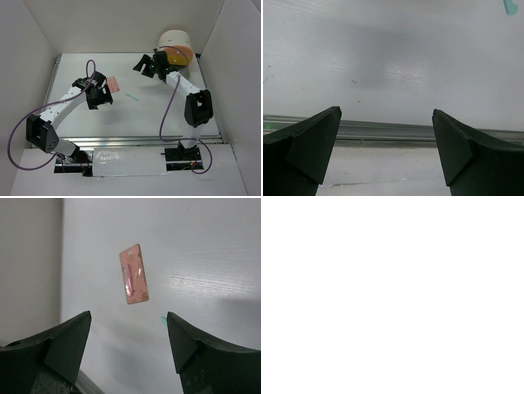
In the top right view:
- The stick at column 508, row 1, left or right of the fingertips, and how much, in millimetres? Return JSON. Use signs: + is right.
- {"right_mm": 179}
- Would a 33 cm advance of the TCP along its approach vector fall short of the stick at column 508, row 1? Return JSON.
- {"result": false}
